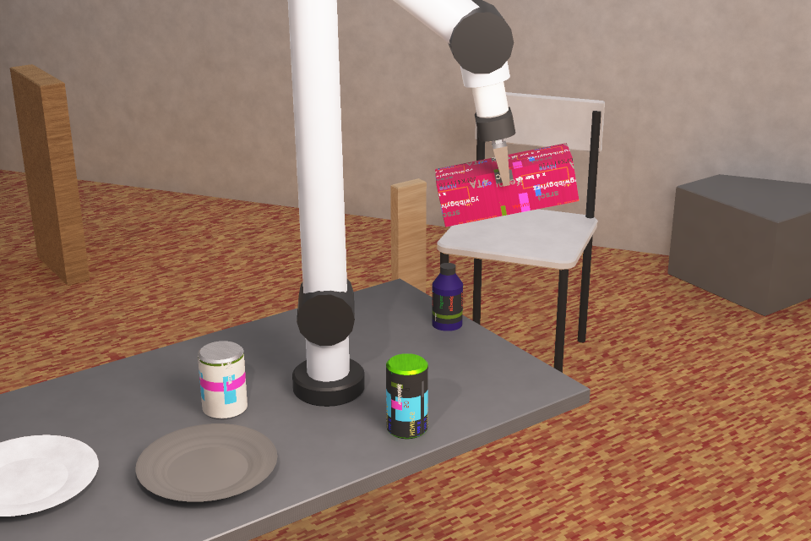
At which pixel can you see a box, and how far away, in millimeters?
(525,190), 1754 millimeters

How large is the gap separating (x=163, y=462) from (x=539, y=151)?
0.76 metres

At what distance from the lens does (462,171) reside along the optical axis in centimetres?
177.5

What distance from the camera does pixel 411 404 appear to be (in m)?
1.74

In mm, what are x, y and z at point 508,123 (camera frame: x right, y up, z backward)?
(158, 224, -1708)

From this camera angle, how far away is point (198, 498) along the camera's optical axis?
1.60 metres

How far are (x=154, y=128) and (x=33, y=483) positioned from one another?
3729 millimetres

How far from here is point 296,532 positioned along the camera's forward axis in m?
2.90

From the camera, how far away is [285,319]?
85.20 inches

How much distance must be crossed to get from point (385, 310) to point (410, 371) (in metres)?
0.49

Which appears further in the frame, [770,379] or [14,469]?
[770,379]

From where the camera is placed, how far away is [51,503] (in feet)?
5.23

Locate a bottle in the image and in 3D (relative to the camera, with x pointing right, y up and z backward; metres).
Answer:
[447, 299], at (0.078, -0.054, -2.092)

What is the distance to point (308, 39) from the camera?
5.382 ft

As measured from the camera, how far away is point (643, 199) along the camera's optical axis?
4.52 metres

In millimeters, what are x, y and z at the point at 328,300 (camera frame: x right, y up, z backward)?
(-124, -48, -1794)

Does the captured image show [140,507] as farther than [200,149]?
No

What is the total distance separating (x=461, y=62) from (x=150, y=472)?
30.16 inches

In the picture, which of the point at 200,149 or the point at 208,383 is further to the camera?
the point at 200,149
